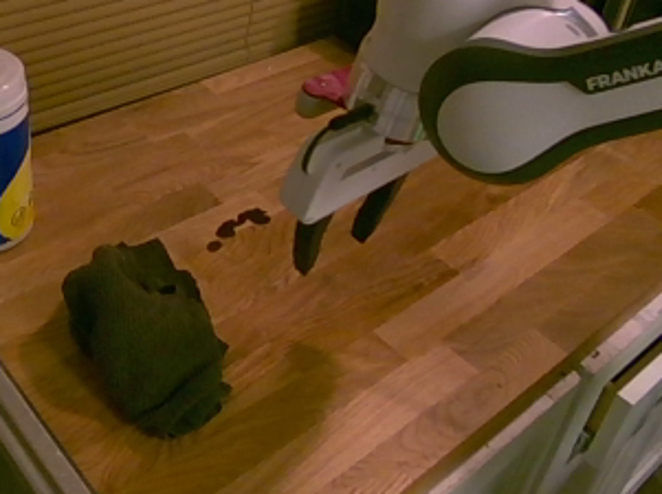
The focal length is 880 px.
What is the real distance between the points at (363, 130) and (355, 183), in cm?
4.9
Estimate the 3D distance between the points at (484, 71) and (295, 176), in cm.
20.3
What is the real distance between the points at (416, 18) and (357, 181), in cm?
15.4
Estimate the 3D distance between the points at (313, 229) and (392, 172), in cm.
8.6
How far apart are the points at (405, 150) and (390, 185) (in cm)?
6.8
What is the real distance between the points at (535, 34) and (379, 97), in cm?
14.4
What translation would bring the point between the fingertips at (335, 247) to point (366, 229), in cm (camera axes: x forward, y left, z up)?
1.9, -3.3, 1.5
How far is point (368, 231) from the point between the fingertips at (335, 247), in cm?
4.1
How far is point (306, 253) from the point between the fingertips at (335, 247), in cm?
5.2
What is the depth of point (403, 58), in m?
0.674
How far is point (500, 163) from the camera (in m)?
0.566
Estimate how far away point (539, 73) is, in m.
0.540
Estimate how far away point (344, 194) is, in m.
0.732
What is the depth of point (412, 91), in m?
0.686
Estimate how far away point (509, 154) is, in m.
0.560
